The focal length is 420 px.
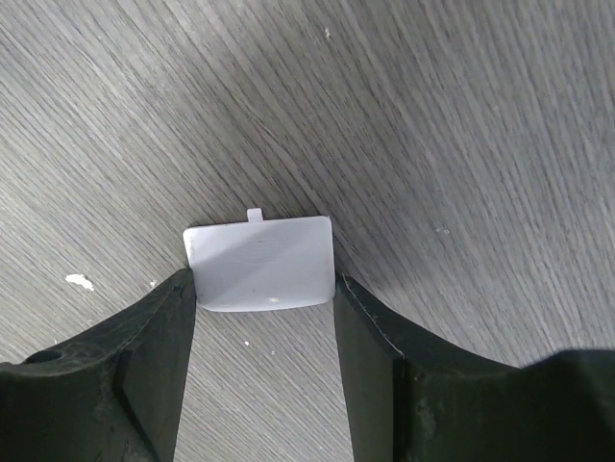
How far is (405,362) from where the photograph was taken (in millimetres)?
72

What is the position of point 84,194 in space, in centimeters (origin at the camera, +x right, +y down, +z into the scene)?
(-7.3, -1.2, 12.9)

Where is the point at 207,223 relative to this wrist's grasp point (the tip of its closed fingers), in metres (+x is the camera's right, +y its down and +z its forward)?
(-0.018, -0.020, -0.011)

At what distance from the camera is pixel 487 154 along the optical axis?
12.9 centimetres

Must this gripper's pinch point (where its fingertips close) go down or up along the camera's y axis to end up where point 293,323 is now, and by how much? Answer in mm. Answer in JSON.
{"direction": "down", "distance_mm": 19}

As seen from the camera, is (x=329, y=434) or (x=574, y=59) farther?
(x=329, y=434)

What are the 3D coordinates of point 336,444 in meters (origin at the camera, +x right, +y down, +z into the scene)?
(0.014, 0.104, 0.204)

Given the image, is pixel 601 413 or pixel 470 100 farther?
pixel 470 100

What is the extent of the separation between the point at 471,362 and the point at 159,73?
103 mm

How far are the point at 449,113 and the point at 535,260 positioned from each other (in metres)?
0.07

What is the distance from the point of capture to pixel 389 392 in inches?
3.14

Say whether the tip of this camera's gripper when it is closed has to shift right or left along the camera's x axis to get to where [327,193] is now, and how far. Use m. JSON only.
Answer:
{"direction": "right", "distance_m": 0.022}

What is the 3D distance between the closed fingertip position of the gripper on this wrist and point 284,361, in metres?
0.04

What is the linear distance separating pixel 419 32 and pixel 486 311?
0.341ft

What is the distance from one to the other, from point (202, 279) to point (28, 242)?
63mm

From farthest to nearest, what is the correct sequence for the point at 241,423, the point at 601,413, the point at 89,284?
the point at 241,423
the point at 89,284
the point at 601,413

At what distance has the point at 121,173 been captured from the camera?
0.13 metres

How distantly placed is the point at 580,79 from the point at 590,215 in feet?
0.15

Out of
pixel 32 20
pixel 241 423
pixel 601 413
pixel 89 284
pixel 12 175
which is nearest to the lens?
pixel 601 413

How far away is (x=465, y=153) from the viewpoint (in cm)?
12.9

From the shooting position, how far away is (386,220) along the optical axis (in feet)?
0.46

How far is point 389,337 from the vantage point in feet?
0.29

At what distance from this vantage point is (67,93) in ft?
0.37

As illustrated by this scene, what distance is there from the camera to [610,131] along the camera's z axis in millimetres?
127

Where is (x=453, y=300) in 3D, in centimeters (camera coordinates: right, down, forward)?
(5.4, 2.6, 15.9)

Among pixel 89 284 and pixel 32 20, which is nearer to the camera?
pixel 32 20
